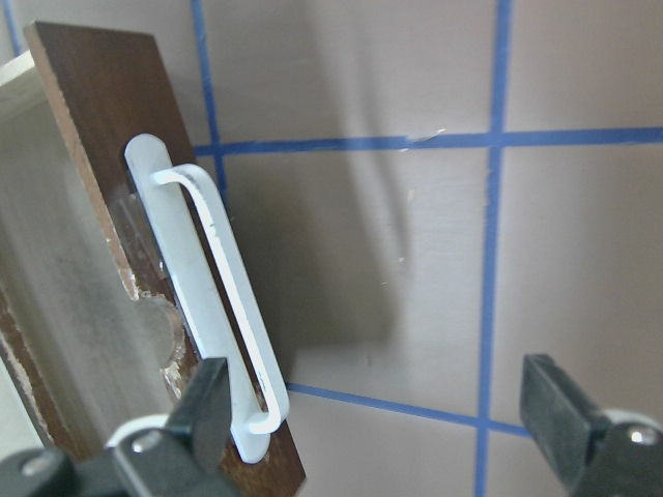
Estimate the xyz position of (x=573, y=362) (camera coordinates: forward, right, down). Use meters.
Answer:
(0.359, 0.173, 0.086)

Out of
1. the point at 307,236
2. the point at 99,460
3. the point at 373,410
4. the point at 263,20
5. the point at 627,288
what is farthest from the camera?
the point at 373,410

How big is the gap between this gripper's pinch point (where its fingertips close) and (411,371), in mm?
273

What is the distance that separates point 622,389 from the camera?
1.152ft

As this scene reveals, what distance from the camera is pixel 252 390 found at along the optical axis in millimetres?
293

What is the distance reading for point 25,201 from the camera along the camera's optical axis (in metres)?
0.360

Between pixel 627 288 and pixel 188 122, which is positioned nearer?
pixel 627 288

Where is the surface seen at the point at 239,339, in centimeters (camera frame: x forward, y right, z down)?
(29.0, -6.0, 5.5)

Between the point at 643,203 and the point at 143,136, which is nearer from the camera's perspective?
the point at 143,136

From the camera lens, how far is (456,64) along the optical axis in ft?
1.060

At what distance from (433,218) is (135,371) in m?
0.257

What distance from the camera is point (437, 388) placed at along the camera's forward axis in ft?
1.355

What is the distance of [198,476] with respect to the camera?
8.2cm

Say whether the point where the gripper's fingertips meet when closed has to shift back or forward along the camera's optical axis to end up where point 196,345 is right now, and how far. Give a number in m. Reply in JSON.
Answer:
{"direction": "forward", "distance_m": 0.111}

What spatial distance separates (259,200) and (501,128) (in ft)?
0.680

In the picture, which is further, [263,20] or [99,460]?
[263,20]

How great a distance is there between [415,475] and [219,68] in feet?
1.324

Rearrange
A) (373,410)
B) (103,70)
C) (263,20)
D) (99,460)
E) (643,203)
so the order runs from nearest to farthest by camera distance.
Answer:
(99,460) → (103,70) → (643,203) → (263,20) → (373,410)

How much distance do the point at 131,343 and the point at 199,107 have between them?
0.666 ft

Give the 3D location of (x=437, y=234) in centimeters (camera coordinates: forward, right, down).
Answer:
(36.8, 7.4, -0.9)

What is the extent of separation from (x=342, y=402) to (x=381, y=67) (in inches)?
11.79

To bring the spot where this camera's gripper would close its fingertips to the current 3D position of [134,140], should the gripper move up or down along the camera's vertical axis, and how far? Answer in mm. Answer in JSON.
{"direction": "up", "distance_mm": 94}

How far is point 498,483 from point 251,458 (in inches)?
9.61

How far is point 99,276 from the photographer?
36.0 centimetres

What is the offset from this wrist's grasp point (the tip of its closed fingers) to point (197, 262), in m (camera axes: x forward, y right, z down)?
(0.112, -0.091, -0.030)

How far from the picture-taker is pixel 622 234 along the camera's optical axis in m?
0.317

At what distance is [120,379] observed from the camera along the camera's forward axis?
38.7 cm
